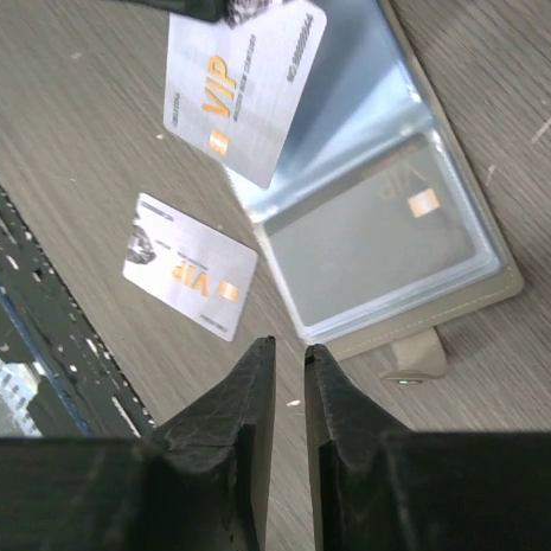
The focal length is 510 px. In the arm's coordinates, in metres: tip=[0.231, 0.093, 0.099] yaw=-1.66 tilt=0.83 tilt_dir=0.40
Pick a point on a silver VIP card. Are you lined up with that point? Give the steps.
Silver VIP card: at (239, 68)
Where the gripper would land if lowered straight down: (377, 305)
Offset right in the image ≈ -0.032 m
Offset up in the image ≈ 0.089 m
Image right, in the arm's axes = (cos(yaw), sin(yaw)) = (cos(-1.66), sin(-1.66)) = (-0.089, -0.996)
Image up, in the arm's axes = (-sin(yaw), cos(yaw)) = (0.996, -0.089)
Move = offset right × image right + offset up × image up = -0.032 × (-0.089, -0.996) + 0.089 × (0.996, -0.089) = (0.091, 0.024) m
Target = tip + move = (0.231, 0.093) + (0.091, 0.024) = (0.322, 0.117) m
Length of the move = √(0.091² + 0.024²) = 0.094 m
Lined up (within 0.02 m)? 0.094 ≥ 0.02, so no
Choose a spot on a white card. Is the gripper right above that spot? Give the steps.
White card: at (191, 266)
Where the gripper would land if lowered straight down: (377, 305)
Offset right in the image ≈ -0.111 m
Offset up in the image ≈ 0.010 m
Image right, in the arm's axes = (cos(yaw), sin(yaw)) = (cos(-1.66), sin(-1.66)) = (-0.089, -0.996)
Image up, in the arm's axes = (-sin(yaw), cos(yaw)) = (0.996, -0.089)
Move = offset right × image right + offset up × image up = -0.111 × (-0.089, -0.996) + 0.010 × (0.996, -0.089) = (0.020, 0.110) m
Target = tip + move = (0.231, 0.093) + (0.020, 0.110) = (0.251, 0.203) m
Length of the move = √(0.020² + 0.110²) = 0.112 m
Lined up (within 0.02 m)? 0.112 ≥ 0.02, so no
